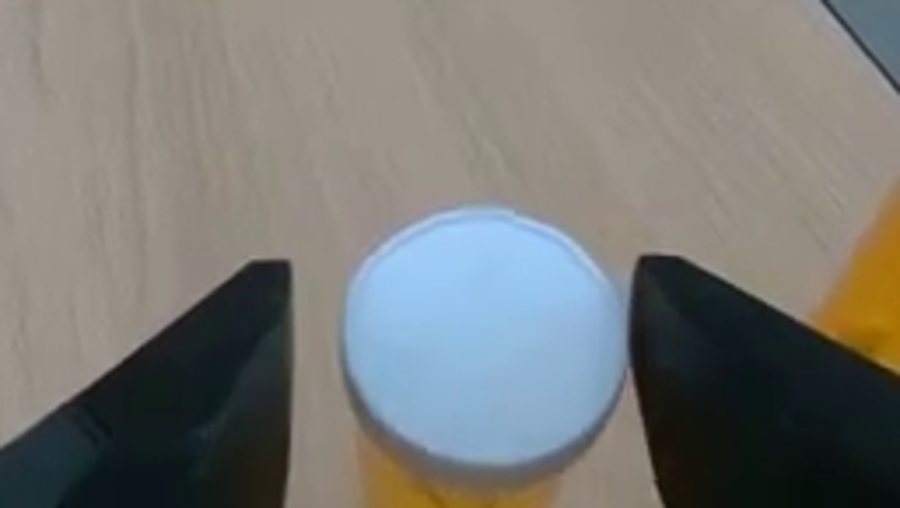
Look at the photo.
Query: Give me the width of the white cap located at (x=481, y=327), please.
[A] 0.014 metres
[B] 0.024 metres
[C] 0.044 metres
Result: [B] 0.024 metres
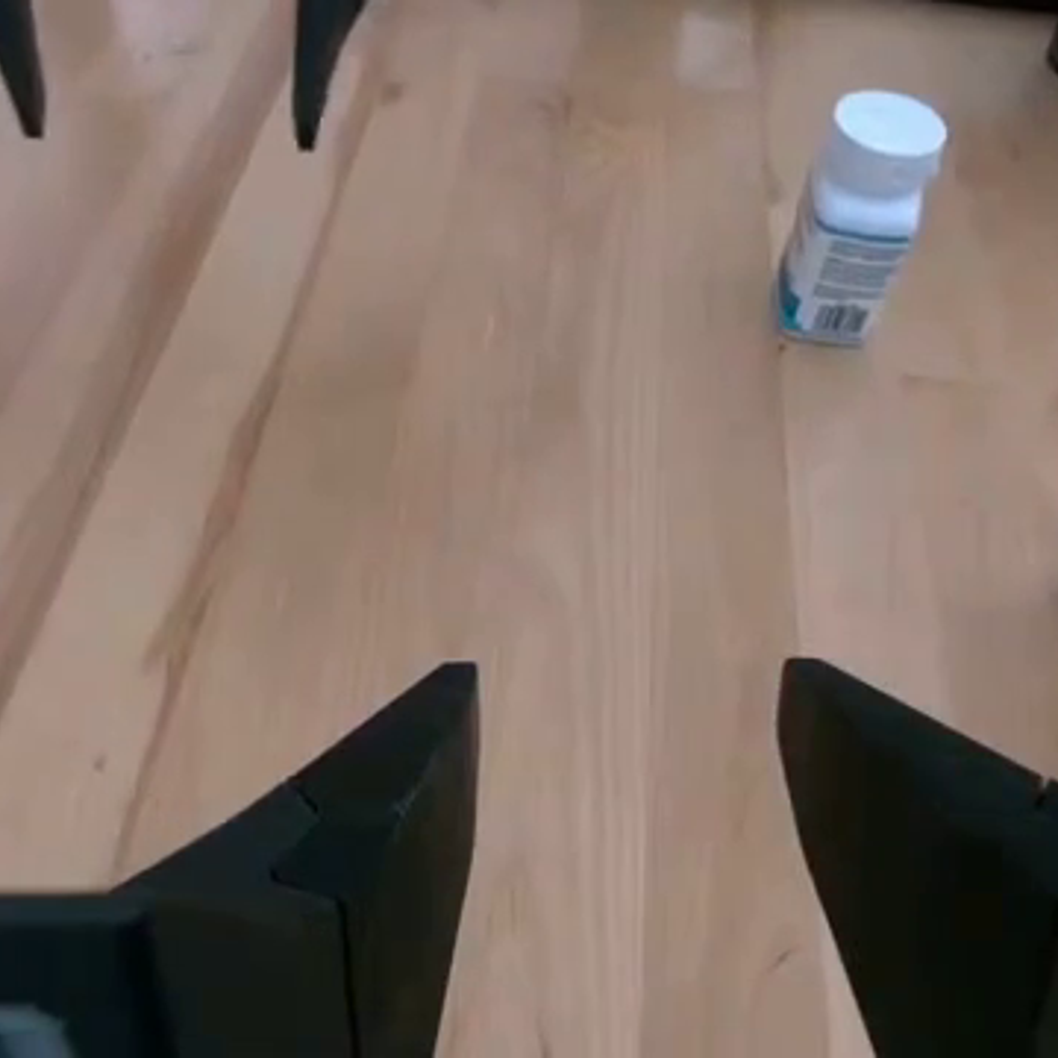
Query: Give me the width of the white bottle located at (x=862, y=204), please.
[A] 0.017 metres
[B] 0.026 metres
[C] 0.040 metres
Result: [C] 0.040 metres
